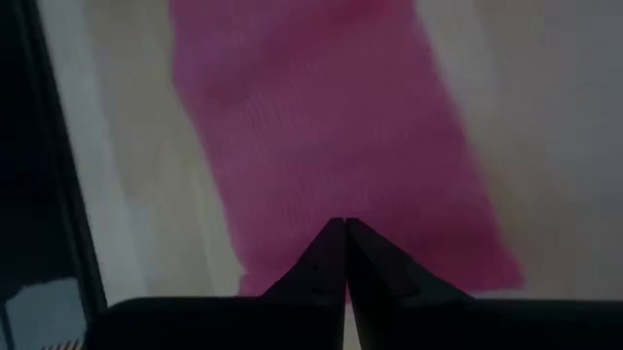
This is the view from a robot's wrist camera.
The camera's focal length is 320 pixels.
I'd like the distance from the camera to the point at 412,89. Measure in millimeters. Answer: It's 104 millimeters away.
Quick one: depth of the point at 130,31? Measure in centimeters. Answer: Somewhere near 14.6 centimeters.
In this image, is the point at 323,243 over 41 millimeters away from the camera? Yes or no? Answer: Yes.
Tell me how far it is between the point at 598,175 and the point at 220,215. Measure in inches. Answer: About 5.1 inches.
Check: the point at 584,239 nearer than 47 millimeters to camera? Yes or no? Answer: No.
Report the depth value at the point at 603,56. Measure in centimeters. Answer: Roughly 8.6 centimeters from the viewpoint.
